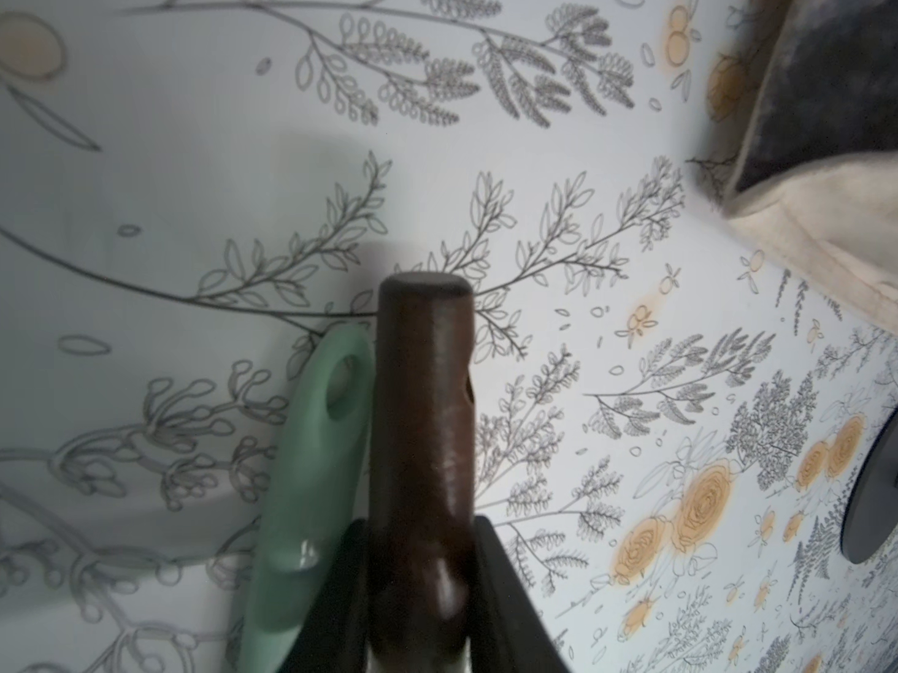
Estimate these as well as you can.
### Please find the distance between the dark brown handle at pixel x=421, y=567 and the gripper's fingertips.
2.4 centimetres

